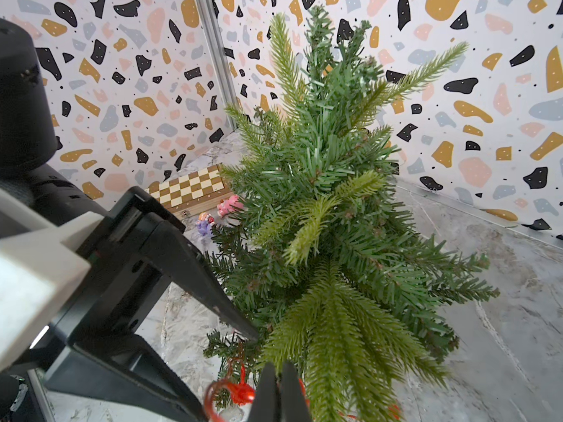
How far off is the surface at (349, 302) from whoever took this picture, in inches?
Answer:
approximately 8.1 in
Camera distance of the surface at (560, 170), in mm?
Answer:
approximately 465 mm
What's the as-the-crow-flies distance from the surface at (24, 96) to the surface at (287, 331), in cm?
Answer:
approximately 19.2 cm
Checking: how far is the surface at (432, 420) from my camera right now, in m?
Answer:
approximately 0.353 m
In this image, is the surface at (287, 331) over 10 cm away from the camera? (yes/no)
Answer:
yes
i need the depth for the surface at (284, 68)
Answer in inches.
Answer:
approximately 8.7 in
